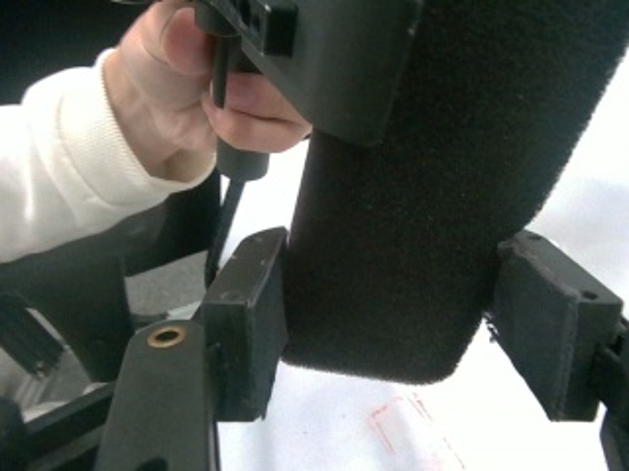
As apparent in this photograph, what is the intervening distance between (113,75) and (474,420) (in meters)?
0.233

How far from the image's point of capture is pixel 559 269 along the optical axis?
7.4 cm

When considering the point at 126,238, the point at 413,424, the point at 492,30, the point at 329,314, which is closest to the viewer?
the point at 492,30

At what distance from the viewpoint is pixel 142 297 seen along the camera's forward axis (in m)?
1.484

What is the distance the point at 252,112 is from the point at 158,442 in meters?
0.136

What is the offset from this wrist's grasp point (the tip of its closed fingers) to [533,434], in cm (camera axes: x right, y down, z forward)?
(7.4, 7.8, 6.1)

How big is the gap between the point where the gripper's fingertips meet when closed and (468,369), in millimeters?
127

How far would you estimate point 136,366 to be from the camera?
0.205 ft

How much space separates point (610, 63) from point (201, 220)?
1.322 meters

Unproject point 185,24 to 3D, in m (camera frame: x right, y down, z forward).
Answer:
(-0.039, -0.065, 0.135)

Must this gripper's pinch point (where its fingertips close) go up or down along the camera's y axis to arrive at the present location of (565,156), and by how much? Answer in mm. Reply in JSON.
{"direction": "up", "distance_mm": 21}

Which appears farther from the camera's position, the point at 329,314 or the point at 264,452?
the point at 264,452

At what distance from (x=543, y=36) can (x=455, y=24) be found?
15 mm

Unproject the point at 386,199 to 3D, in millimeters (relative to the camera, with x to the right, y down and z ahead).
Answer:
(14, -7, 82)

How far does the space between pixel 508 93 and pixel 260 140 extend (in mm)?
116

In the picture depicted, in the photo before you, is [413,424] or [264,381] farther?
[413,424]

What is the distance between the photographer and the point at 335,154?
0.256 ft

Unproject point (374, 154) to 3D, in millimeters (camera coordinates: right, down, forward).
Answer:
(11, -15, 78)

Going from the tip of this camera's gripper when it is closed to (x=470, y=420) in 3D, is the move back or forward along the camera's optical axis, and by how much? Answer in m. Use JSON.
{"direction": "forward", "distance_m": 0.074}

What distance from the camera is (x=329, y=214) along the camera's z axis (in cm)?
8.4

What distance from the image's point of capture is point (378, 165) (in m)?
0.079

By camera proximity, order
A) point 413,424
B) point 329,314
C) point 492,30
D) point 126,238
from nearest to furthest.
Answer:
1. point 492,30
2. point 329,314
3. point 413,424
4. point 126,238

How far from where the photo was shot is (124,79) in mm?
209

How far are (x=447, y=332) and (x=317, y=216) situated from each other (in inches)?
1.60

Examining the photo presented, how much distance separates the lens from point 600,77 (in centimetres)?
6.9

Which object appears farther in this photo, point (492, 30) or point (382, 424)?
point (382, 424)

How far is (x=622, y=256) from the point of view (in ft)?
0.674
